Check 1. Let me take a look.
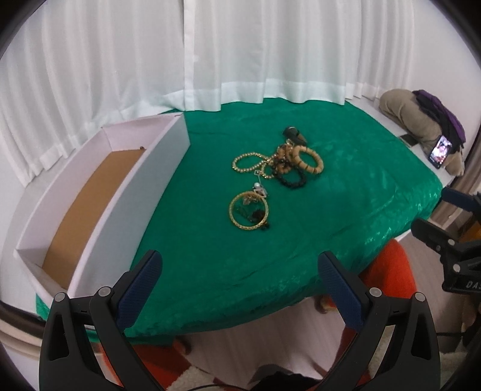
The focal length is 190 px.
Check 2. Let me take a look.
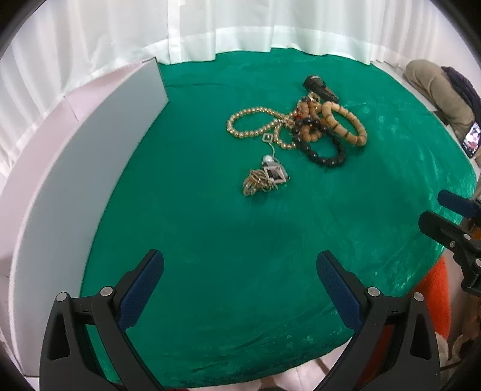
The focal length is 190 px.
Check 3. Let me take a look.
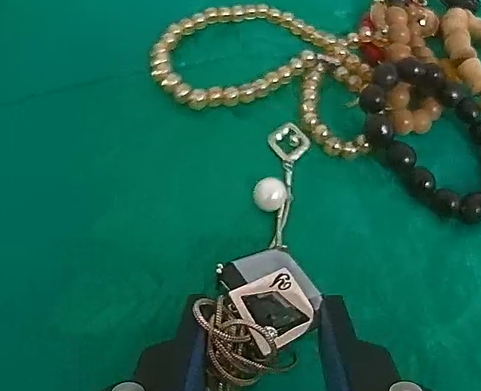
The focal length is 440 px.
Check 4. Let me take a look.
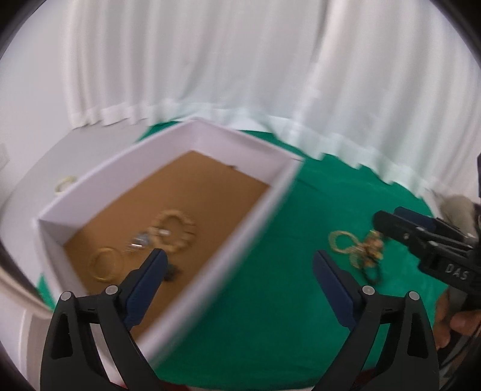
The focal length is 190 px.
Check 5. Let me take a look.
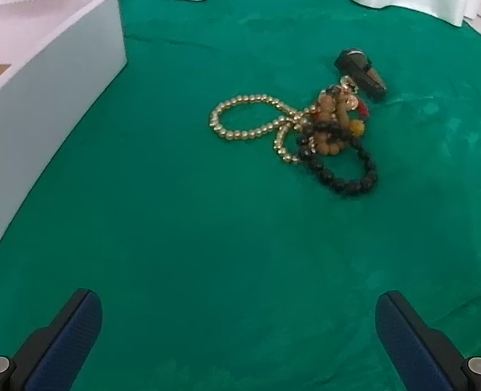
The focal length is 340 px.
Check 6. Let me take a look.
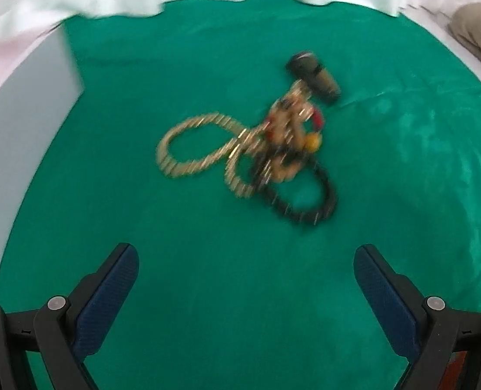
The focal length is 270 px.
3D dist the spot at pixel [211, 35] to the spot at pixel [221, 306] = 36cm
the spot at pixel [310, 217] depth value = 21cm
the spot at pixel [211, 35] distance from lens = 35cm
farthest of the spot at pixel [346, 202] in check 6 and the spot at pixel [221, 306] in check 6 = The spot at pixel [346, 202] in check 6
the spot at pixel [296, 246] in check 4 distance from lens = 34cm
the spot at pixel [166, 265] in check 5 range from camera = 23cm
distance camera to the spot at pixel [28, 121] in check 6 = 19cm
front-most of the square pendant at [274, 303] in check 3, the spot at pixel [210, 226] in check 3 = The square pendant at [274, 303] in check 3
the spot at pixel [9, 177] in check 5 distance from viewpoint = 23cm
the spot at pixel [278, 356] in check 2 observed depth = 11cm
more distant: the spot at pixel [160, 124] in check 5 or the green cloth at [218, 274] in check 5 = The spot at pixel [160, 124] in check 5
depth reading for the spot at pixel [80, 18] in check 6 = 39cm
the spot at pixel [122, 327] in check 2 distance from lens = 5cm
